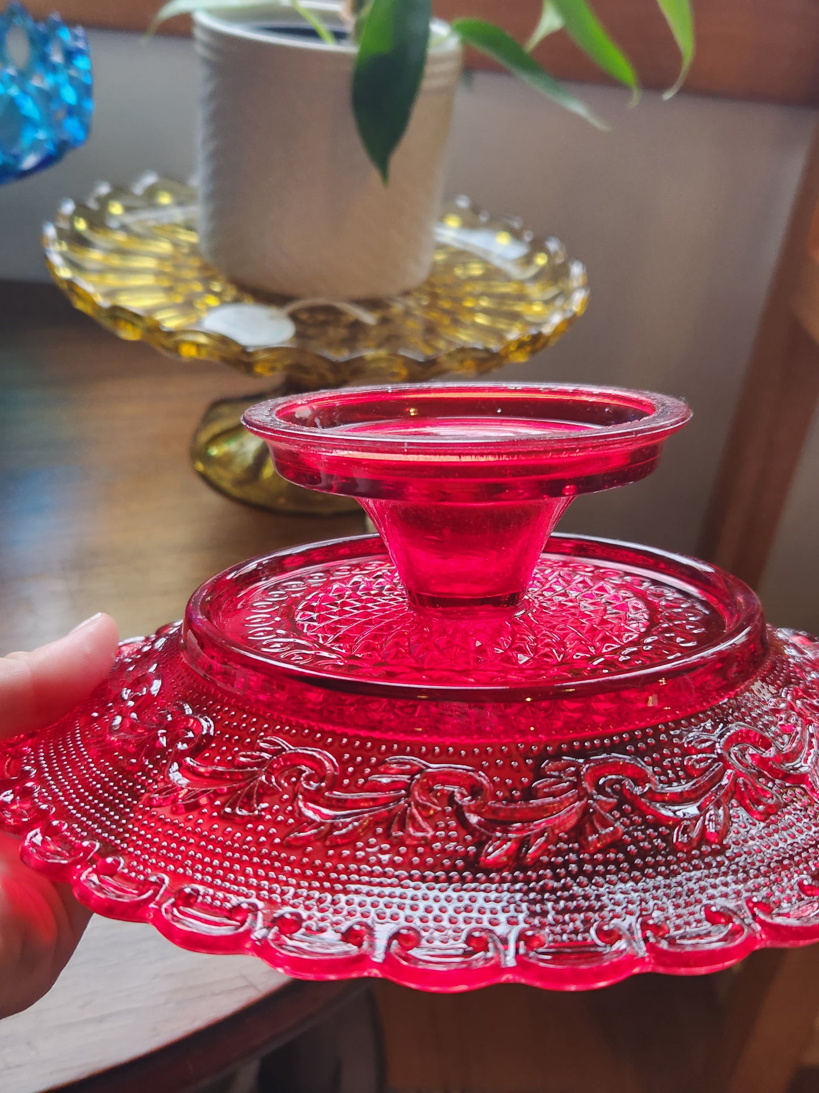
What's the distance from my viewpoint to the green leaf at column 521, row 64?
66.1 centimeters.
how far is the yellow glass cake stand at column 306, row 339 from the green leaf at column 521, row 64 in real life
15.4 centimeters.
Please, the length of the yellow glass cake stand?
22.3 centimeters.
